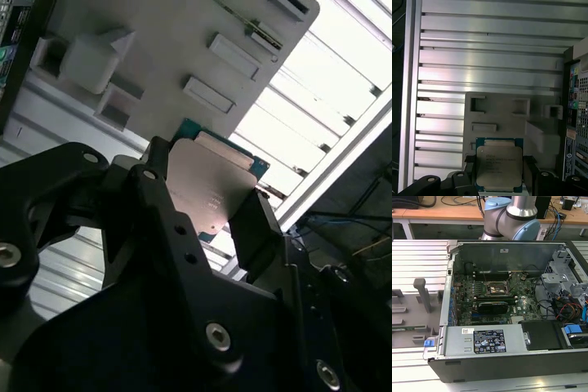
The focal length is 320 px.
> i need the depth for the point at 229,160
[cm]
14.1 cm
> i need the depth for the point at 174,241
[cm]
8.0 cm
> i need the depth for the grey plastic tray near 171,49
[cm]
32.1 cm
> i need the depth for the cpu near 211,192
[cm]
14.7 cm
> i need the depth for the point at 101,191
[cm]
10.0 cm
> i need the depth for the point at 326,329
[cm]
8.0 cm
